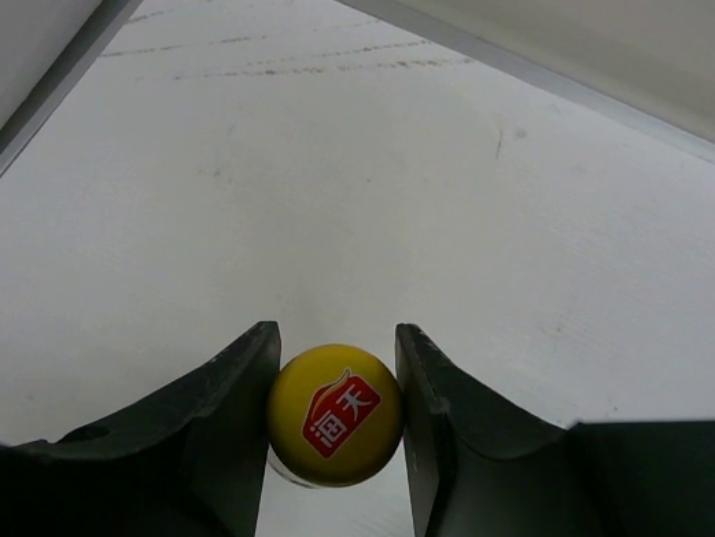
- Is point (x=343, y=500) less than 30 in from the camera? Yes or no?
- yes
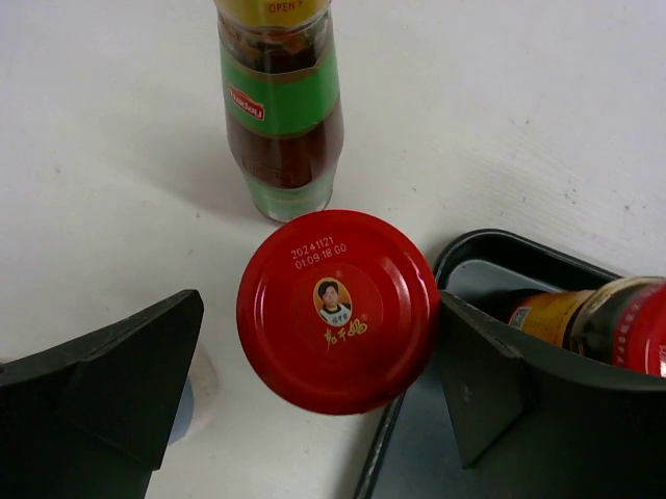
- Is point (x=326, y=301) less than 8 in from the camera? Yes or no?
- yes
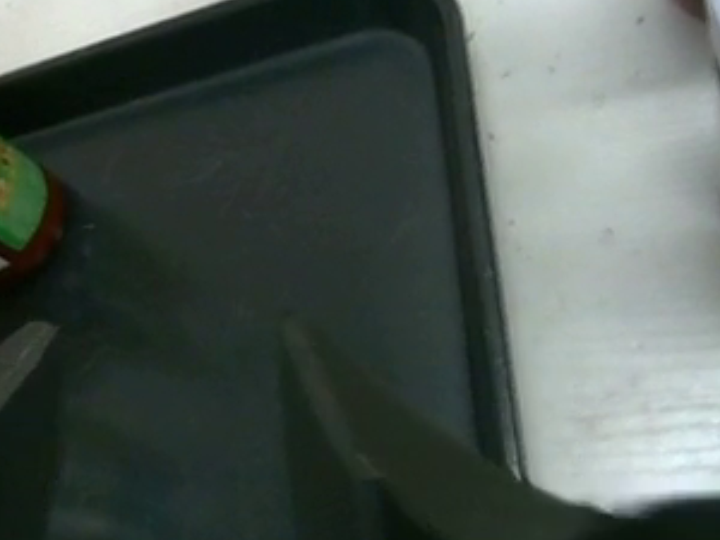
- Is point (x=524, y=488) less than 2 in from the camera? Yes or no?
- no
